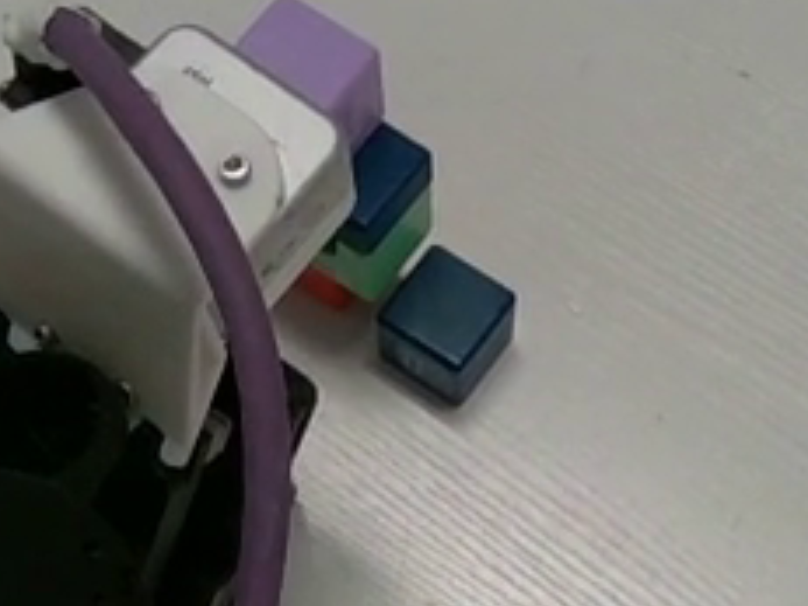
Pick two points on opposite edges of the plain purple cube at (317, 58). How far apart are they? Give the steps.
Actual span ≈ 3.7 cm
Opposite edges: (263, 11), (382, 114)
Span in the image = √((382 − 263)² + (114 − 11)²) = 157 px
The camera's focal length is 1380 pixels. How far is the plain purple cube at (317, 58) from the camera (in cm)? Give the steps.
Distance = focal length × actual span / span in the image = 1380 × 3.7 / 157 = 32.5 cm
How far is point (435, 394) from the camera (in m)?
0.413
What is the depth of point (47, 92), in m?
0.237
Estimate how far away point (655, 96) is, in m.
0.447
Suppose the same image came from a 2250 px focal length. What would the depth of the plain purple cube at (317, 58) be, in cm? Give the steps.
Distance = focal length × actual span / span in the image = 2250 × 3.7 / 157 = 53.0 cm
